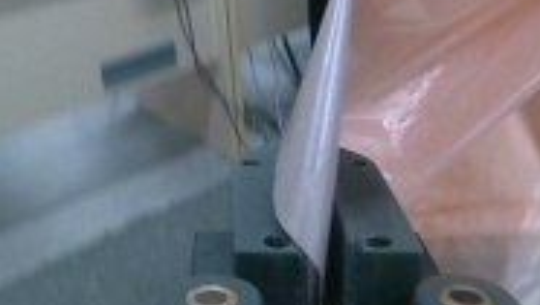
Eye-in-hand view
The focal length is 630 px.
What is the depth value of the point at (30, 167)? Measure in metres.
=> approximately 1.871 m
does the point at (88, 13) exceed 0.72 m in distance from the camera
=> yes
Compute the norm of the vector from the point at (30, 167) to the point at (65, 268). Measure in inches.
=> approximately 21.5 in
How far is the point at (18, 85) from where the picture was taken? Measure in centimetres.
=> approximately 135.9 cm
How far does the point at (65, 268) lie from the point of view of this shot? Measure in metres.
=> approximately 1.443 m
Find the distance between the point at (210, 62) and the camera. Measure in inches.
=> approximately 66.7 in
